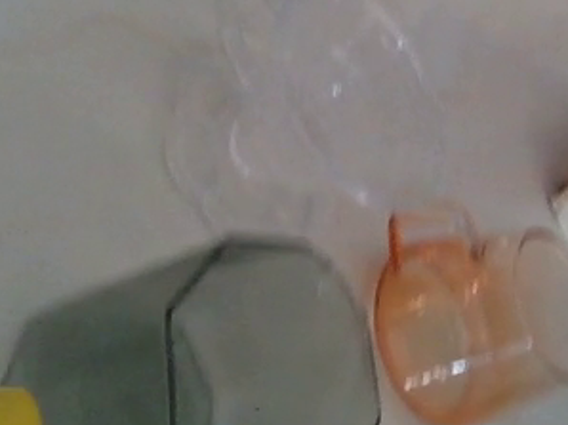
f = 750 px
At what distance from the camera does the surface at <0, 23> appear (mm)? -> Approximately 301 mm
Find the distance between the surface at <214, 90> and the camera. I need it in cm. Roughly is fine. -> Approximately 37 cm
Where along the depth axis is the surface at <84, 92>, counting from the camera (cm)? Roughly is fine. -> Approximately 32 cm
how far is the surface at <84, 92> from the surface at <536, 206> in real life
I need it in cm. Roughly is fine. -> Approximately 37 cm
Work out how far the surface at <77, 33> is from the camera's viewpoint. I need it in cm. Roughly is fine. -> Approximately 32 cm
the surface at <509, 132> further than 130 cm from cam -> Nope
